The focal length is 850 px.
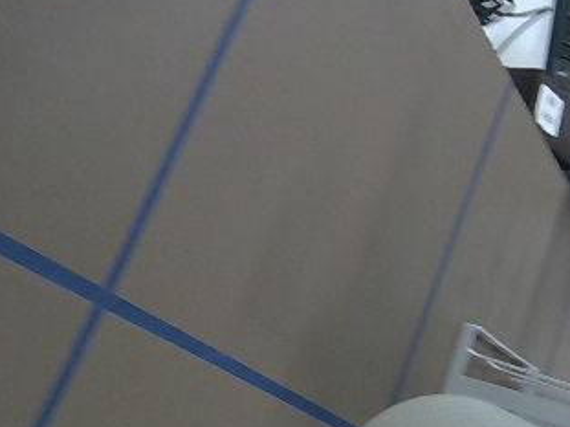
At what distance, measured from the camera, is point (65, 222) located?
45.7cm

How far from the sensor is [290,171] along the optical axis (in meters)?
0.61

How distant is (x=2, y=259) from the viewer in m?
0.43

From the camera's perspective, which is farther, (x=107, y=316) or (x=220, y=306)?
(x=220, y=306)

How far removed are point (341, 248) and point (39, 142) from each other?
30.8 cm

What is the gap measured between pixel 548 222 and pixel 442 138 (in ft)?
1.07

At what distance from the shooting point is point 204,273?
0.56m

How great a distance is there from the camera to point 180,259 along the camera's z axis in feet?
1.75

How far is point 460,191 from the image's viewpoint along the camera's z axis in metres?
0.85

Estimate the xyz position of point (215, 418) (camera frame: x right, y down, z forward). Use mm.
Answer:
(-48, 140, 586)

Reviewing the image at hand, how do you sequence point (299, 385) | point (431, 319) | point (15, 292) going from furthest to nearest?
point (431, 319), point (299, 385), point (15, 292)

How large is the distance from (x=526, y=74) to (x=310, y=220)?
549mm

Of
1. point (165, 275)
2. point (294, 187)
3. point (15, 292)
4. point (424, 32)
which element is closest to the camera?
point (15, 292)

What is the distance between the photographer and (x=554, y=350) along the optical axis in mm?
1152

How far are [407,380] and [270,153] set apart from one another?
1.063 feet

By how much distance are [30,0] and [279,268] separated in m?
0.28

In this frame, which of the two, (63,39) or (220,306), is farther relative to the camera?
(220,306)

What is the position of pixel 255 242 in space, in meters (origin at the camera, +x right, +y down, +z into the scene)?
(-0.020, 0.020, 0.593)

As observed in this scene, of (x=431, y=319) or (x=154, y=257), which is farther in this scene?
(x=431, y=319)

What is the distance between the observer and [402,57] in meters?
0.72

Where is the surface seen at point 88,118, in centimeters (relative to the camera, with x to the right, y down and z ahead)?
(-10.6, -5.2, 46.0)

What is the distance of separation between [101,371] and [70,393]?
0.078ft

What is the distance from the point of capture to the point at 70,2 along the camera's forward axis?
0.44 metres
